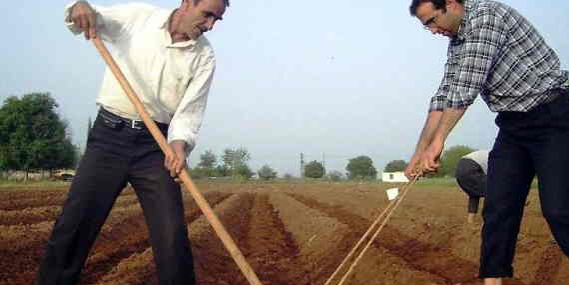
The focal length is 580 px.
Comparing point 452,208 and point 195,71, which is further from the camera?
point 452,208

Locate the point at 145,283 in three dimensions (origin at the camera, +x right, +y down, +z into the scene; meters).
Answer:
(-1.27, 1.29, 5.38)

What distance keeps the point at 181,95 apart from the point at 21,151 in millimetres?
61655

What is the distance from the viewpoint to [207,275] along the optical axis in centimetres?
622

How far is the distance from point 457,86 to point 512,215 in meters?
0.95

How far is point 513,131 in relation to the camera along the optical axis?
11.0ft

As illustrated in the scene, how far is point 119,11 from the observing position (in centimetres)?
379

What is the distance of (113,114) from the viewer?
12.1ft

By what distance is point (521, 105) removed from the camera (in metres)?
3.23

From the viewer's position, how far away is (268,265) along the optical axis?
280 inches

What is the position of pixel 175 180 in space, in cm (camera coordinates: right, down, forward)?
(-68, 24, 369)

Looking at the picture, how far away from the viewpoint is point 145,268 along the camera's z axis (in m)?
5.80

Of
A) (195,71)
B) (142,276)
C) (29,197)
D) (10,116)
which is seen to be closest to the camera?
(195,71)

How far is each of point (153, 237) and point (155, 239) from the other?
0.08ft

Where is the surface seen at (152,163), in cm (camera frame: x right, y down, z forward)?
(-82, 13, 370)

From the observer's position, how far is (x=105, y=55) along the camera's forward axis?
357 cm

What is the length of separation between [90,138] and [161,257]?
0.87m

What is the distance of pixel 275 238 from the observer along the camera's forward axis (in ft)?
33.5

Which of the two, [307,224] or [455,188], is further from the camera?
[455,188]

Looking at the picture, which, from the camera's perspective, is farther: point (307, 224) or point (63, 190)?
point (63, 190)

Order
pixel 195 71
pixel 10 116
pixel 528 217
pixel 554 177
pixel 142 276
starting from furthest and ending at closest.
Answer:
pixel 10 116, pixel 528 217, pixel 142 276, pixel 195 71, pixel 554 177

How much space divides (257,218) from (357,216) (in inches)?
123

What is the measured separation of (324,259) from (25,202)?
1390 cm
